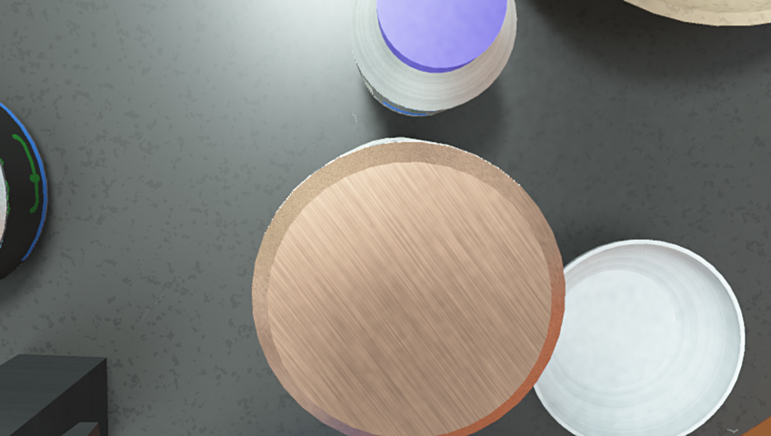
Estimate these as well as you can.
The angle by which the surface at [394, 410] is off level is 0 deg.
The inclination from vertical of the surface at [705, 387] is 28 deg.
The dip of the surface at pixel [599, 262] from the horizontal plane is 45 deg.
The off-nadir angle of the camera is 8 deg.
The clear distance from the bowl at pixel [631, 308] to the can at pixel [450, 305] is 0.024 m.
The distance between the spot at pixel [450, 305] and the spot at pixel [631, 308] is 0.150 m.
